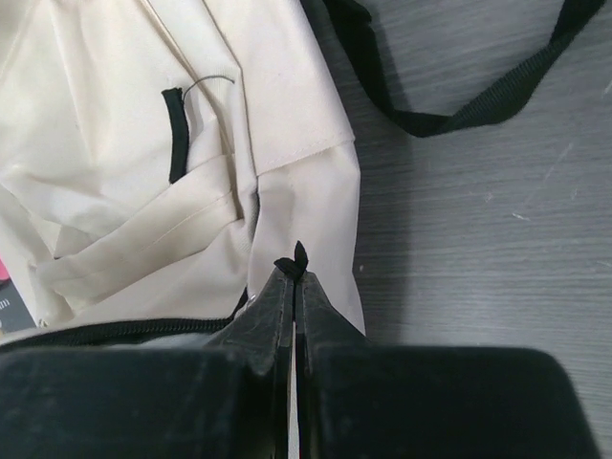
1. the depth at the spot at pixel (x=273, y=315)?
0.097 m
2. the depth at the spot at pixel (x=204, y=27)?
0.239 m
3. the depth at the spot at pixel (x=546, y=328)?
0.224 m
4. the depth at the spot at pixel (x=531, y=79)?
0.201 m
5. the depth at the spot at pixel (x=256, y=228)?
0.245 m
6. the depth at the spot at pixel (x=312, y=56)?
0.213 m
